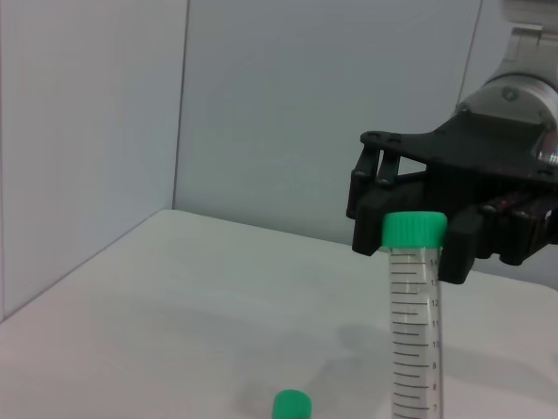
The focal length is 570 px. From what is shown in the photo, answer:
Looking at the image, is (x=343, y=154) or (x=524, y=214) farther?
(x=343, y=154)

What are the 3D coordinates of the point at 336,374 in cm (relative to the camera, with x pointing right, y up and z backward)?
(5.4, -15.6, -54.5)

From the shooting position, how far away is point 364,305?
68.6 cm

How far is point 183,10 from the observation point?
0.796 m

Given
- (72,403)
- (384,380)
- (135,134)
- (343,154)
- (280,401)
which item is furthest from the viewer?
(343,154)

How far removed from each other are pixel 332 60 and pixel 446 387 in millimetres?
459

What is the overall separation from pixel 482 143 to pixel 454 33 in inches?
20.01

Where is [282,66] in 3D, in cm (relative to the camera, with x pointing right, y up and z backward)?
(0.5, 20.4, -81.6)

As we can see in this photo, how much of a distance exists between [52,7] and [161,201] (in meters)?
0.386

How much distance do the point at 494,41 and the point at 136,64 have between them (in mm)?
459

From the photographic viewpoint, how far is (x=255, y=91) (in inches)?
32.84

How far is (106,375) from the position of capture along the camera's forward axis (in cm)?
49.4

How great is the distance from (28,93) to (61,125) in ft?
0.208

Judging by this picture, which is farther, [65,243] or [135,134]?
[135,134]

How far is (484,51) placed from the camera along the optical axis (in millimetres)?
762

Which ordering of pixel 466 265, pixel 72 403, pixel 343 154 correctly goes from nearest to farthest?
pixel 466 265 < pixel 72 403 < pixel 343 154

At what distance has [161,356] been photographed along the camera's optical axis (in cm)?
53.0

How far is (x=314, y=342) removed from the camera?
592mm

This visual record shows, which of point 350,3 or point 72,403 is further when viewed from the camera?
point 350,3

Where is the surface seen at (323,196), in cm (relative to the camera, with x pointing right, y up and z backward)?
(6.7, 2.0, -86.2)

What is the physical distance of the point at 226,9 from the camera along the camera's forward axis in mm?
807

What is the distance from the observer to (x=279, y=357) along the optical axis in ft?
1.828

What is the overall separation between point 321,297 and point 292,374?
0.552 ft
